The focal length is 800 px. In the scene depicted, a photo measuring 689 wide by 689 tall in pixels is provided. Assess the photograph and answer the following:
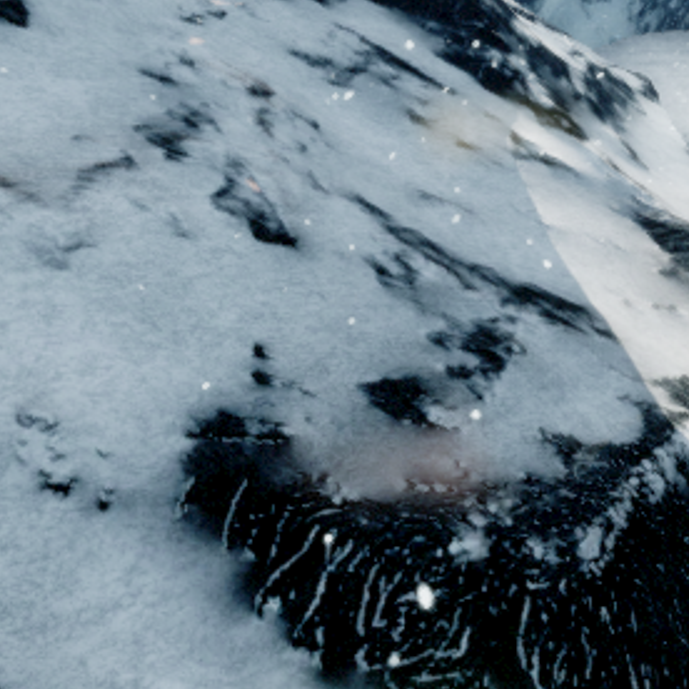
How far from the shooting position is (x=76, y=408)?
496 cm

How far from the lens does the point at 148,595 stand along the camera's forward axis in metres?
4.37

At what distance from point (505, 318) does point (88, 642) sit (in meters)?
4.26

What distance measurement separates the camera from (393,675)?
14.3 ft

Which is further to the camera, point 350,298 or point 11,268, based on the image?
point 350,298

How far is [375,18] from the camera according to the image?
521 inches

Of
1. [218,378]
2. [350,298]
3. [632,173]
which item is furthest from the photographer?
[632,173]

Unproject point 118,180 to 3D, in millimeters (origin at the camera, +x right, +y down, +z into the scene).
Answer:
(-1818, -1382, 6805)

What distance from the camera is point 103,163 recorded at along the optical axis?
6.99 meters

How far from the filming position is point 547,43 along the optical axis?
1673 centimetres

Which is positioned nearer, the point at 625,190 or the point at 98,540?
the point at 98,540

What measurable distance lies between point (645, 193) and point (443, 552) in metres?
9.32

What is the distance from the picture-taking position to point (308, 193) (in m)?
7.76

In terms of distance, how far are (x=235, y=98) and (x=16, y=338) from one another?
4750mm

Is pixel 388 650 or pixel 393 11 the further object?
pixel 393 11

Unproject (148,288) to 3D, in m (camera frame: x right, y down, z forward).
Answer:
(-1.36, -0.43, 5.94)

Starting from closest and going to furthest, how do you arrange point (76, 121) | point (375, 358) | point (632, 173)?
1. point (375, 358)
2. point (76, 121)
3. point (632, 173)

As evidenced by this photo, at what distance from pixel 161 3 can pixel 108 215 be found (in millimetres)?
5196

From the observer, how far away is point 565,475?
5384 millimetres

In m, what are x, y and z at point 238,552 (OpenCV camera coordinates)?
(-0.55, 1.13, 4.68)

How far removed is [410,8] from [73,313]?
35.1ft

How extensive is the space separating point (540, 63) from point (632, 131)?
2841 mm

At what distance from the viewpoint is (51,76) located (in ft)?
26.2
